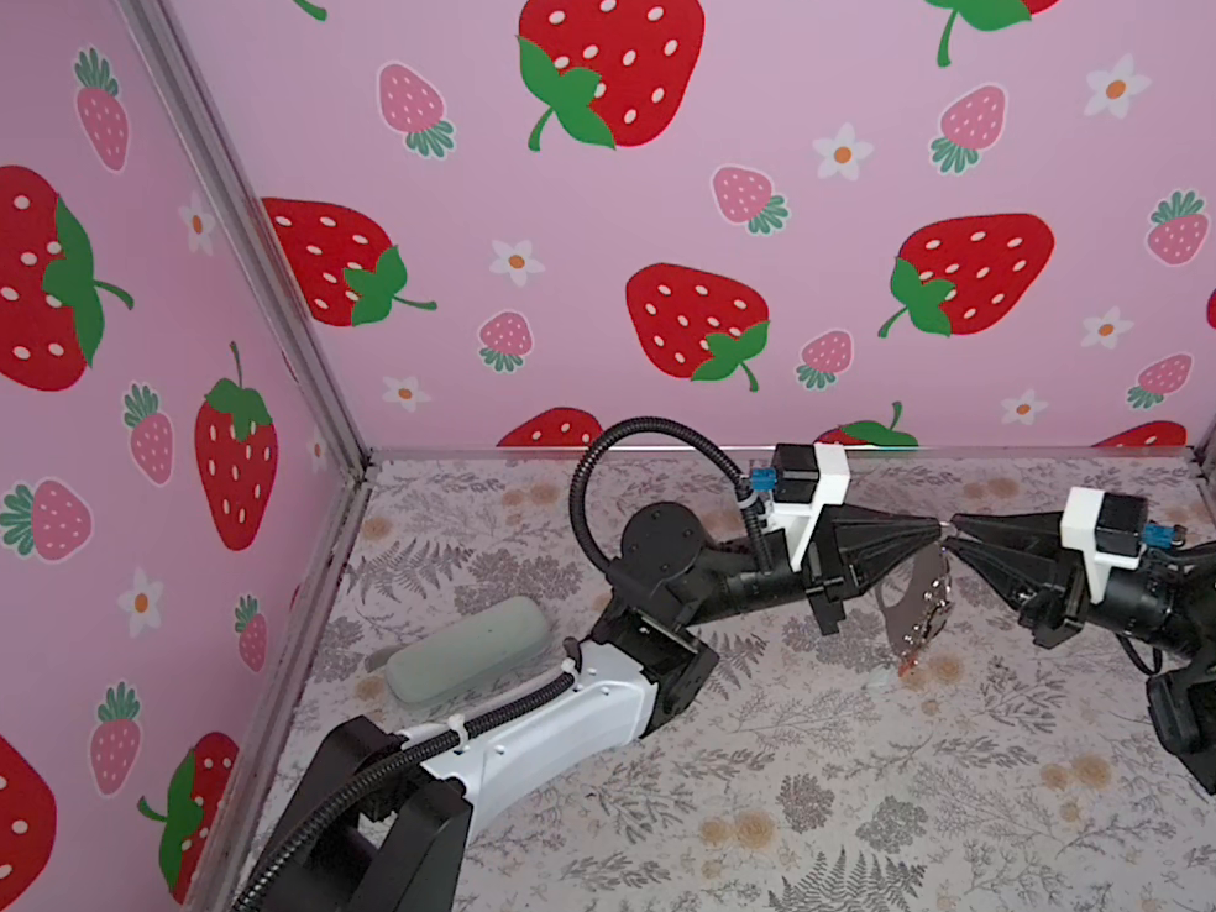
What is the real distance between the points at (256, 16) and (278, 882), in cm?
78.8
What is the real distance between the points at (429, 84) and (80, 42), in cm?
28.6
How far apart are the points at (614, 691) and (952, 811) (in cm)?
47.6
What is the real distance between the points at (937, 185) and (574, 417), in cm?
55.7
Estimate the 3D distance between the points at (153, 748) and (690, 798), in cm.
50.8
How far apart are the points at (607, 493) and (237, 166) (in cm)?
54.6
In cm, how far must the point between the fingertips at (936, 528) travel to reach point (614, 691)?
25.8
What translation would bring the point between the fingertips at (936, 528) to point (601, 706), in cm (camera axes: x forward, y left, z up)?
-7.2, 23.3, -11.6
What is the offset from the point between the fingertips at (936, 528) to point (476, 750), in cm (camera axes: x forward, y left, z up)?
-15.2, 29.1, -12.7
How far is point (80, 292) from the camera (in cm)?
76.4
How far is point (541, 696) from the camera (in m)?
0.561
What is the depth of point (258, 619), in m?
1.042
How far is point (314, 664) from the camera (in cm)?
103.9
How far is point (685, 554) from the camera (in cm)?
58.9
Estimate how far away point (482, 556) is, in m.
1.135
